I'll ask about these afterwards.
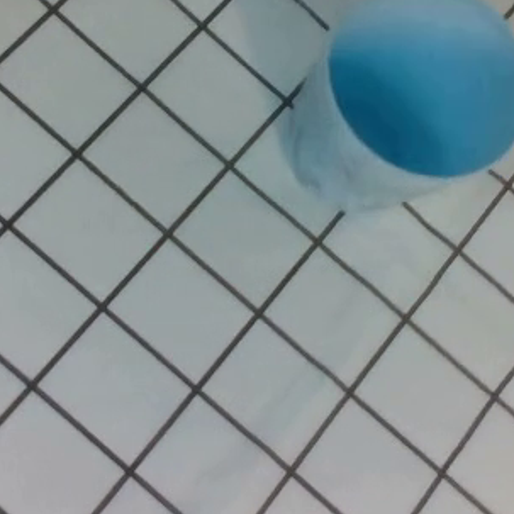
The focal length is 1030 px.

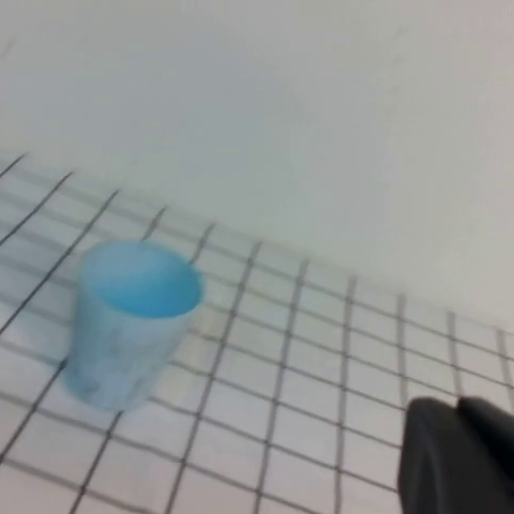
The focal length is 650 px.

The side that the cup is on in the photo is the left.
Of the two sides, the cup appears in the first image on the right.
